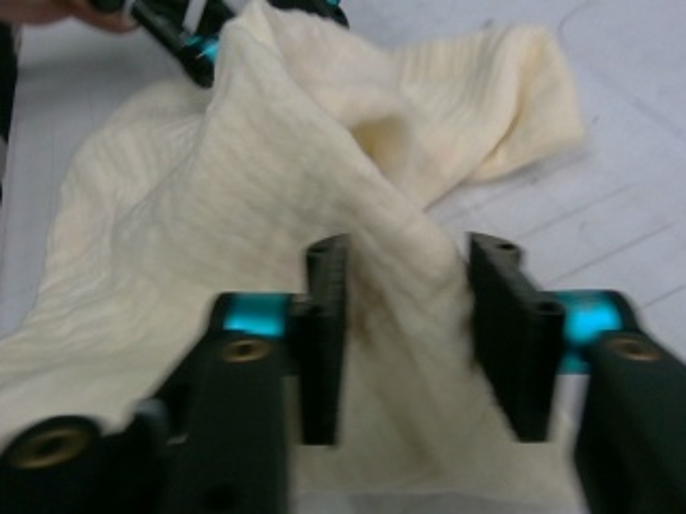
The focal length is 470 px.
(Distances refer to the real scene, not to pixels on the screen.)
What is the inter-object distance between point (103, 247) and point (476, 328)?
159 millimetres

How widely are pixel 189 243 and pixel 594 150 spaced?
0.152 m

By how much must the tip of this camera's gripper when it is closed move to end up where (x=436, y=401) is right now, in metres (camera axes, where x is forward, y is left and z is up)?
(-0.008, -0.008, -0.024)

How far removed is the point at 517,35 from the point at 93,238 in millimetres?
189

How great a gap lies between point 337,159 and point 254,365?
0.263ft

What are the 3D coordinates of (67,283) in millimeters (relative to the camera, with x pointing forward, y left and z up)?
(188, 110, -11)

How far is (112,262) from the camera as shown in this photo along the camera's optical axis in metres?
0.186

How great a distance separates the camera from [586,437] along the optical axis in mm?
66

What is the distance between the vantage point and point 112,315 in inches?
6.84

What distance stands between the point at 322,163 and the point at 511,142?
77mm

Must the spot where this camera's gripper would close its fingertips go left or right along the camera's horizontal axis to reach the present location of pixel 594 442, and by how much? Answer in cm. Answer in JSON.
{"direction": "right", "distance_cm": 2.2}

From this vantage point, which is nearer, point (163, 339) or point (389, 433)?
point (389, 433)

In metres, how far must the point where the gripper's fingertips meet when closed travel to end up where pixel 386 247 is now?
0.011

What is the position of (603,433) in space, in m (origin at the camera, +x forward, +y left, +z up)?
(0.061, -0.035, -0.024)

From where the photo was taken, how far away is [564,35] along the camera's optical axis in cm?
20.7

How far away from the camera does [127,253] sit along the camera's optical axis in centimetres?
18.0

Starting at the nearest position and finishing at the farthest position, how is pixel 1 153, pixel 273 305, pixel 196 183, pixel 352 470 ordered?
1. pixel 273 305
2. pixel 352 470
3. pixel 196 183
4. pixel 1 153

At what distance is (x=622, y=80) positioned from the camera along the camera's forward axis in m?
0.186

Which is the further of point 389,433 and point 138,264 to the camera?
point 138,264

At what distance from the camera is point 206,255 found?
16.5 cm

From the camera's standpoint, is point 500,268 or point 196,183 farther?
point 196,183

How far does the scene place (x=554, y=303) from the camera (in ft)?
0.249

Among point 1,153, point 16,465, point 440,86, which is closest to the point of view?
point 16,465

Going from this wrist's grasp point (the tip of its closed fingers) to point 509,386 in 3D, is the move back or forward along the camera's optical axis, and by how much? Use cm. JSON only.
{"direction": "back", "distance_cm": 3.1}

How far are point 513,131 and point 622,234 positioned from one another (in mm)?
53

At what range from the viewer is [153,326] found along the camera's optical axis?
0.552 ft

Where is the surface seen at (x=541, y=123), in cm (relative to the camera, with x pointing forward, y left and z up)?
(16.6, -7.2, 4.8)
